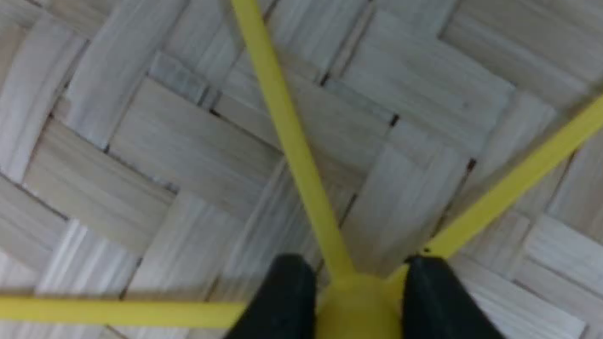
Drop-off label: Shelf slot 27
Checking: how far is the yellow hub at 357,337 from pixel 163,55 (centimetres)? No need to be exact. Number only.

7

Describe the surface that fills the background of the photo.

It is a woven surface made of flat, pale tan strips that look like bamboo or cane.

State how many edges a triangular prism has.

Nine edges

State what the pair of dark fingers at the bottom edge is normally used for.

They are normally used to grasp and hold objects.

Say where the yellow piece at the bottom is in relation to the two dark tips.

Between the two dark tips

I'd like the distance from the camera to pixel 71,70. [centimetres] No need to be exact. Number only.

15

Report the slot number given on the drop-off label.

The label gives slot 27.

